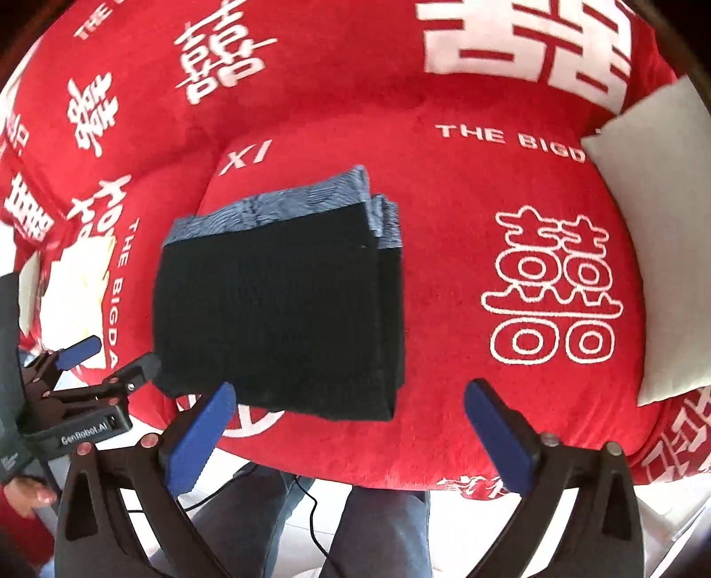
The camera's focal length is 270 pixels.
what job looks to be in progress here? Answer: Folding clothes, it looks like
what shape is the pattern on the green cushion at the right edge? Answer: It's plain and light grey, not green
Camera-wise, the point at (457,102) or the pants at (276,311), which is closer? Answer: The pants at (276,311).
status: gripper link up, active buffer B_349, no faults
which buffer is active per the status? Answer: B_349
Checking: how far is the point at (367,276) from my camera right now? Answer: Approx. 19.4 centimetres.
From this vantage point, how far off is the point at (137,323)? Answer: Approx. 37.1 centimetres.
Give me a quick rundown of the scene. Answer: A dark folded garment with a blue-grey edge lies on a red cover printed with white characters and lettering. Black gripper arms with blue pads reach in from the bottom and left, and a person's legs in jeans show below. A plain light grey cushion sits at the right.
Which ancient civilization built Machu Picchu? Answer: The Inca built Machu Picchu in the 15th century.
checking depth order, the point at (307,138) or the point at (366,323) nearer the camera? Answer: The point at (366,323).
